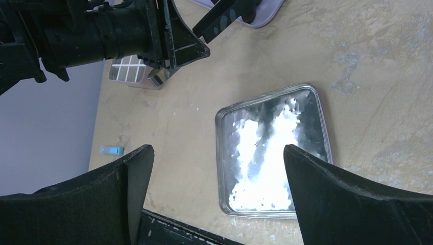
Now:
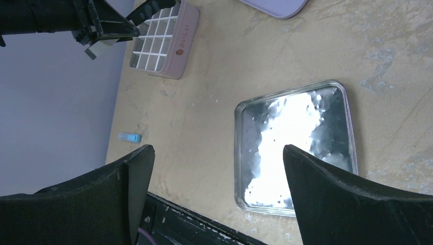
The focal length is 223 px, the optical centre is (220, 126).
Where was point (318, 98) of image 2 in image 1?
[293, 101]
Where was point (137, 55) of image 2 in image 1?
[116, 68]
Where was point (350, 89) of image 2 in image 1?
[322, 91]
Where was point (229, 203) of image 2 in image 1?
[214, 210]
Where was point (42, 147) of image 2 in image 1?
[17, 166]
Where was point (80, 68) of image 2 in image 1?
[57, 82]
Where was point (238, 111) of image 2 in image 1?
[219, 118]
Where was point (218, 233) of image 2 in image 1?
[205, 241]
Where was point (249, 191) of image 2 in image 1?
[233, 196]
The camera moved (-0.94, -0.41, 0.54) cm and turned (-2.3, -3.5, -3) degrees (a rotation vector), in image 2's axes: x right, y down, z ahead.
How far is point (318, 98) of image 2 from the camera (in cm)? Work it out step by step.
In image 1: (293, 101)
Lens distortion: small
Corrected for the turn = (293, 101) rotated by (2.3, 3.5, 3) degrees = (310, 96)
Parallax in x = 310 - 318 = -8 px, too small to triangulate
Depth ≈ 31.9 cm
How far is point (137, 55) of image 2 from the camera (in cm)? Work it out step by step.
In image 1: (116, 68)
Lens distortion: small
Corrected for the turn = (116, 68) rotated by (2.3, 3.5, 3) degrees = (134, 55)
Parallax in x = 134 - 137 = -3 px, too small to triangulate
Depth ≈ 60.6 cm
